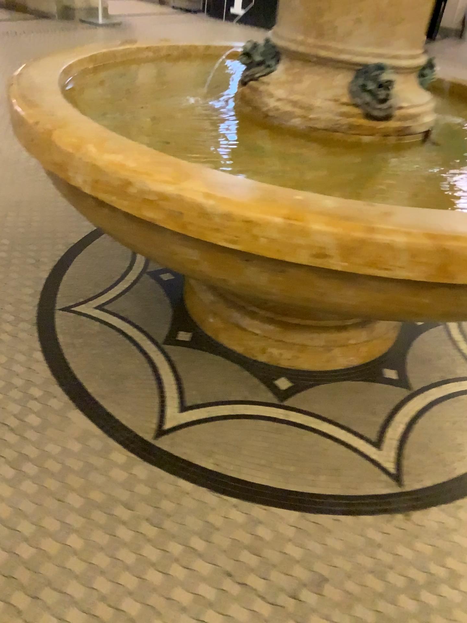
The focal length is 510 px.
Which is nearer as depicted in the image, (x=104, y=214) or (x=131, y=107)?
(x=104, y=214)

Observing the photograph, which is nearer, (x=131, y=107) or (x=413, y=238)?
(x=413, y=238)

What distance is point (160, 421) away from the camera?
1507mm

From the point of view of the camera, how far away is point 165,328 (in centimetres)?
186

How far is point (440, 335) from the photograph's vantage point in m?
1.98

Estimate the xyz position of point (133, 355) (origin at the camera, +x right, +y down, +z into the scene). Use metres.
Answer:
(-0.33, 0.17, 1.73)

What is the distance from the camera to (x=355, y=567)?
1212 millimetres

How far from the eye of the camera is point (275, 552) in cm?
122

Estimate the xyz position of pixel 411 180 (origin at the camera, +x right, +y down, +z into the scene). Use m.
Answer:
(0.50, -0.35, 1.44)

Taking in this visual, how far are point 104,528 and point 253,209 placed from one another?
0.83 meters

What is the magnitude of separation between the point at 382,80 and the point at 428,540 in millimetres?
1220

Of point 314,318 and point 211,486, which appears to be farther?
point 314,318

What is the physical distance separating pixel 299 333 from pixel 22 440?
902 mm

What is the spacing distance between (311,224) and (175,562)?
823 millimetres

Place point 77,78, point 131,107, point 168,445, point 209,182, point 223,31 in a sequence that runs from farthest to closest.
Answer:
point 223,31 > point 77,78 > point 131,107 > point 168,445 > point 209,182

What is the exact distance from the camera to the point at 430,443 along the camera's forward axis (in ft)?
5.10

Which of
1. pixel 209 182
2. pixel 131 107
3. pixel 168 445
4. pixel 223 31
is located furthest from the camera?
pixel 223 31

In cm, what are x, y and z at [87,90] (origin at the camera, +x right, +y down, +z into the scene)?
(-49, -72, 173)

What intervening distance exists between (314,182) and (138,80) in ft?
2.71

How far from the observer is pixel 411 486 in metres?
1.41

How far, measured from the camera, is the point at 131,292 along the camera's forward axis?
203cm

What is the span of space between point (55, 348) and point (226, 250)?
36.6 inches

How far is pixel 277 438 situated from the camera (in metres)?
1.51
